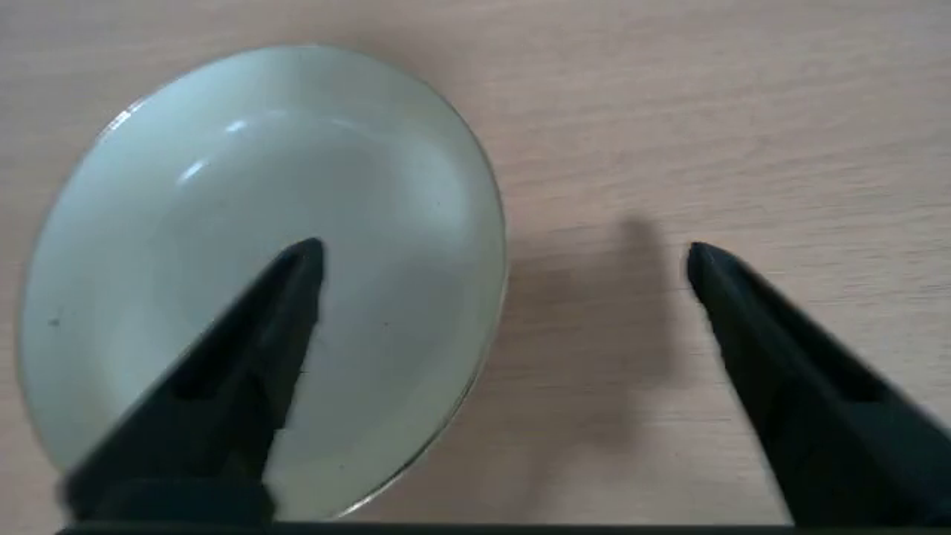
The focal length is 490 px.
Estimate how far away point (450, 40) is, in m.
0.19
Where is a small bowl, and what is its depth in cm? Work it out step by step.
Position in the image: (294, 143)
Edges: (45, 225), (495, 324)
Size in pixels = √((495 - 45)² + (324 - 225)²) = 461 px
True size ≈ 15.4 cm
Distance = focal length · true size / size in pixels = 490 · 15.4 / 461 = 16.4 cm
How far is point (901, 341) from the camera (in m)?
0.14
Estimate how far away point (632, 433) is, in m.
0.14
